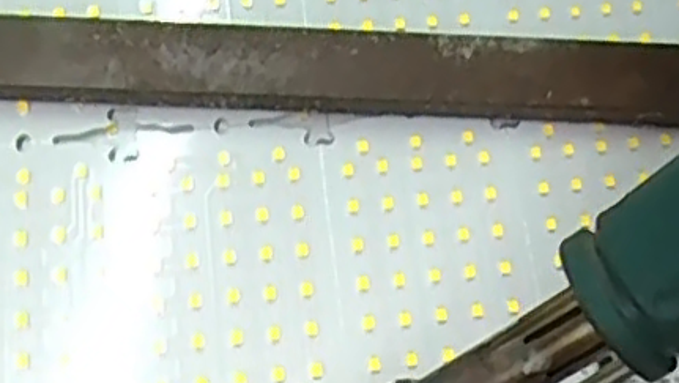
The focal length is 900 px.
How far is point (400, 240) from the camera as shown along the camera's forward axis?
0.751 ft

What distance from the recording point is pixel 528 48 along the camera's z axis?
236 mm

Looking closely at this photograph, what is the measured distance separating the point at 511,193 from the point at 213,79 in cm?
8.2

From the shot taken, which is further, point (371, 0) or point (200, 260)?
point (371, 0)

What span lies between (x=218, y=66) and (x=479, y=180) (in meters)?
0.073

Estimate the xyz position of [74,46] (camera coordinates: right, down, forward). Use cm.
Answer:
(-6.6, -3.6, 22.7)

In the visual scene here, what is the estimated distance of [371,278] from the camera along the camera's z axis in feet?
0.738

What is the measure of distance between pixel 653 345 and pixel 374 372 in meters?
0.088

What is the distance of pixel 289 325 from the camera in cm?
21.9

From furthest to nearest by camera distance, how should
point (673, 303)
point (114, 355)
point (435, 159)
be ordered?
point (435, 159) > point (114, 355) > point (673, 303)

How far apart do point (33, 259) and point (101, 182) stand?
2.5 cm

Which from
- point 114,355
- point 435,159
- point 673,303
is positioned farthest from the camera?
point 435,159

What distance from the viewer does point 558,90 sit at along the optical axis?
0.766 feet

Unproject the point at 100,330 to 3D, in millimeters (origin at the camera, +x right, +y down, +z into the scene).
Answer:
(-57, 33, 215)

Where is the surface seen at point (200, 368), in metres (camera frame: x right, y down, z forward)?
(-0.033, 0.042, 0.214)

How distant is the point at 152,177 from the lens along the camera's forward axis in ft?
0.755

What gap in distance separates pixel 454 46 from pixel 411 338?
7.6 cm

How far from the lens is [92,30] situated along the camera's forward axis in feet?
0.750

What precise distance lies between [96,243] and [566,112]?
0.406ft

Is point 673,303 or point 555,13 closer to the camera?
point 673,303

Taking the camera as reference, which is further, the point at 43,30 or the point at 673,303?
the point at 43,30

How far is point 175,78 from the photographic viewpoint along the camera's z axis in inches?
8.89

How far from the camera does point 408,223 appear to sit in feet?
0.758
